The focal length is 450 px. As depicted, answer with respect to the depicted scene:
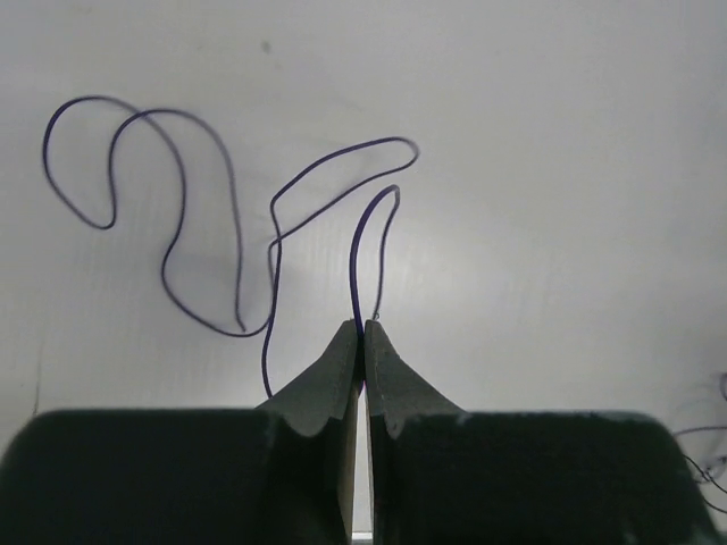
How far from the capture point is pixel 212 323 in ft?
0.822

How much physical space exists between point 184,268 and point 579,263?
0.838ft

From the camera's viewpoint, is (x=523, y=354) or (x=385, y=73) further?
(x=523, y=354)

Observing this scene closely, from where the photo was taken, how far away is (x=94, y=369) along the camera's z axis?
0.241 m

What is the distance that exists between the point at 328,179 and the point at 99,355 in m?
0.160

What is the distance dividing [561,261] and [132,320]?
27.0 cm

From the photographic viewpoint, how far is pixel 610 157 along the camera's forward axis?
0.959 feet

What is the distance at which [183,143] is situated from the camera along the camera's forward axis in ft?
0.778

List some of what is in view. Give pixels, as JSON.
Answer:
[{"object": "single purple-blue cable", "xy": [182, 170]}]

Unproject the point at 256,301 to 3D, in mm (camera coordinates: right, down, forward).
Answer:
(-54, 8, 254)

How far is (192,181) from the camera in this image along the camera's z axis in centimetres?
24.0

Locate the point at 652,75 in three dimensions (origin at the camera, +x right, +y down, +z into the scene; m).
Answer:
(0.213, -0.148, 0.293)

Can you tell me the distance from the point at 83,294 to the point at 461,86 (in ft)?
0.816

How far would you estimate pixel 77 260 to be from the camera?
0.233m

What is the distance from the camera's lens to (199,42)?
0.233 metres

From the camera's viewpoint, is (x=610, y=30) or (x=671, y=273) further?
(x=671, y=273)

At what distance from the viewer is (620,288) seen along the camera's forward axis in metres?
0.305

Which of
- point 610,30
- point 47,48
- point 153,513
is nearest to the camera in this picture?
point 153,513
